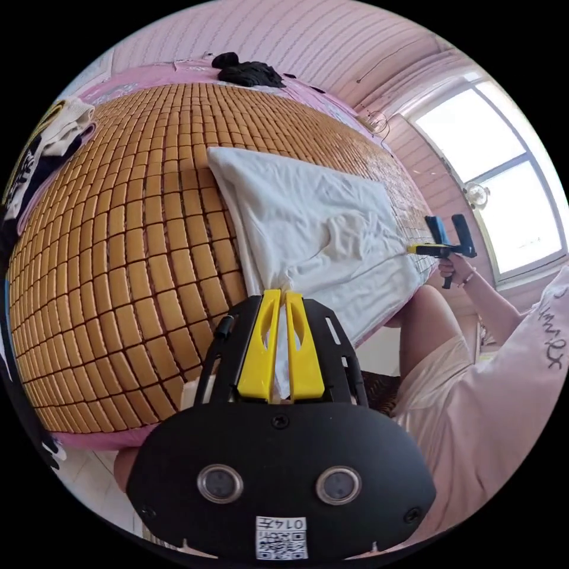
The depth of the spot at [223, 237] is 176 millimeters.
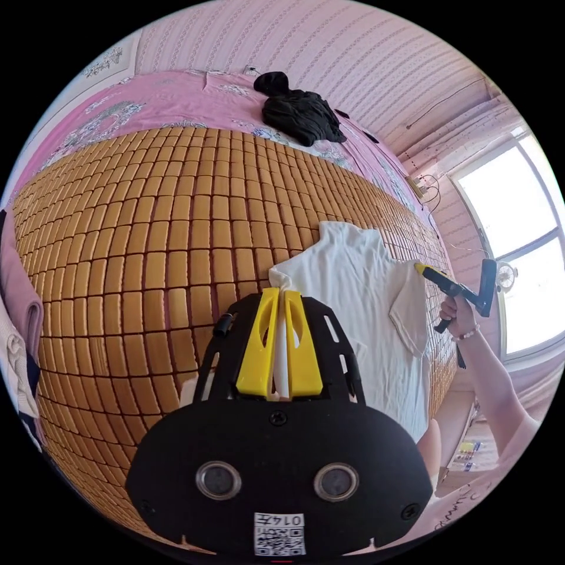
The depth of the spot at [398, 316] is 281 millimeters.
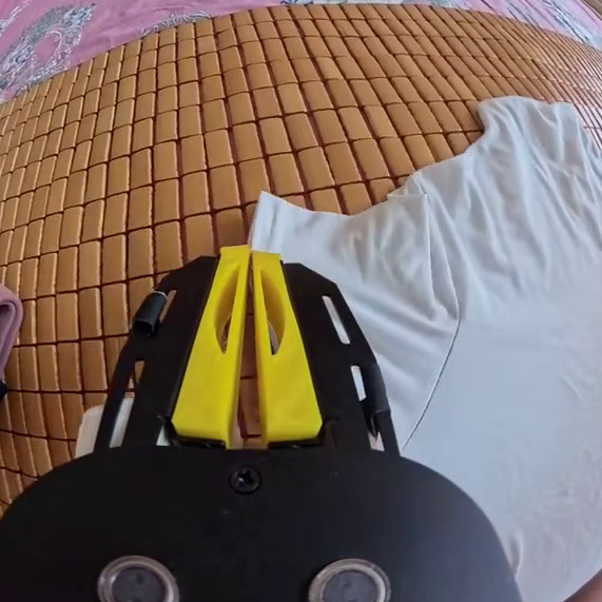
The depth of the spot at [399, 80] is 233 millimeters.
